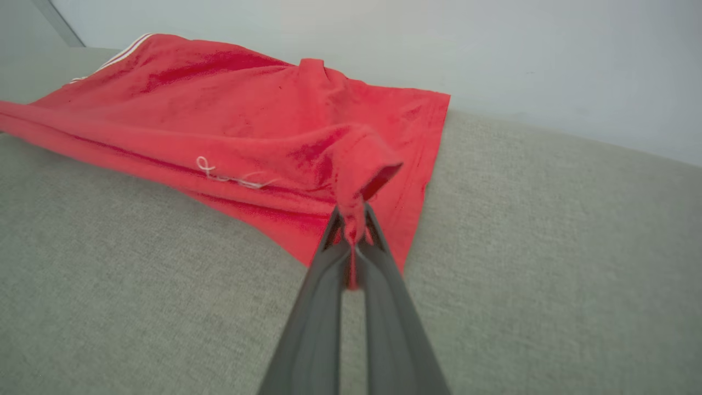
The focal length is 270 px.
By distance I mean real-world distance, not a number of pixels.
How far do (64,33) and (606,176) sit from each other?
1152 mm

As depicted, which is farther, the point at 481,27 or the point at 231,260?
the point at 481,27

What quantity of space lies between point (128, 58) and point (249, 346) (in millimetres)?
384

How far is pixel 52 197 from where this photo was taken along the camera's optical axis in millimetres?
213

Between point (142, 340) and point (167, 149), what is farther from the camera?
point (167, 149)

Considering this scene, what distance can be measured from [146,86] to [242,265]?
0.273 m

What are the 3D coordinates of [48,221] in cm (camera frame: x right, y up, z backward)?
(-23.7, -2.1, -20.0)

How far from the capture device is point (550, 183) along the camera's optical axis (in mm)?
228

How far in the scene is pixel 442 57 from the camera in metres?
0.391

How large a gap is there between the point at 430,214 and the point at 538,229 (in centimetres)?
8.1

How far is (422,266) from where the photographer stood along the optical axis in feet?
0.582

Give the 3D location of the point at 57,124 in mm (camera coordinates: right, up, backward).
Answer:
(-258, 62, -225)

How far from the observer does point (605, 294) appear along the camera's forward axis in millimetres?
168

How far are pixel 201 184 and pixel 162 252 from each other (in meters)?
0.053

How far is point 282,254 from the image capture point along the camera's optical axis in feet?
0.597

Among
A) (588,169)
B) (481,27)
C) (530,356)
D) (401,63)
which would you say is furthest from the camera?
(401,63)

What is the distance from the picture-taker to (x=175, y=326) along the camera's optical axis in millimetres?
155

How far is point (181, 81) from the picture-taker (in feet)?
1.044

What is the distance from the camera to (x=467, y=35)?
1.175 feet

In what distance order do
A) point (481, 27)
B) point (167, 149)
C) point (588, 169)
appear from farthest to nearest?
1. point (481, 27)
2. point (588, 169)
3. point (167, 149)

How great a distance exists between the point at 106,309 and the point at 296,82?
256mm

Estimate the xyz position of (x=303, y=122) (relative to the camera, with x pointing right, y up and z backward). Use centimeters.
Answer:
(-4.3, 6.6, -24.7)

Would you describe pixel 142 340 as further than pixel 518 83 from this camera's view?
No
